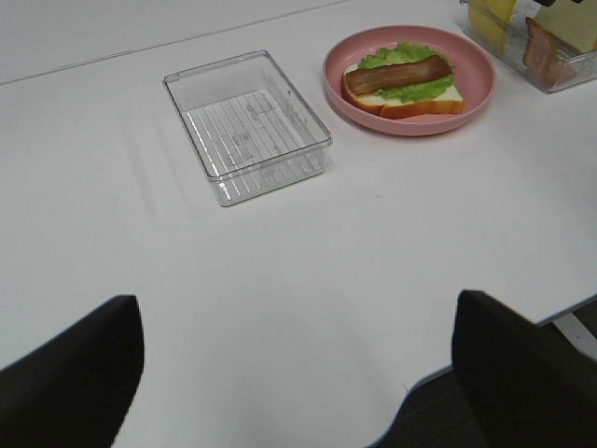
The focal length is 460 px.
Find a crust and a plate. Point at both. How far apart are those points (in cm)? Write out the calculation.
Crust: pixel (430, 106), depth ≈ 54.2 cm
Plate: pixel (473, 65), depth ≈ 58.6 cm
Gap in the image plane ≈ 9.0 cm
Depth gap = 58.6 − 54.2 = 4.4 cm
Straight-line distance = √(gap in the image plane² + depth gap²) = √(9.0² + 4.4²) = 10.0 cm
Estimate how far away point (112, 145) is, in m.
0.539
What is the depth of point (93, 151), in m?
0.533
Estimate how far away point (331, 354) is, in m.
0.366
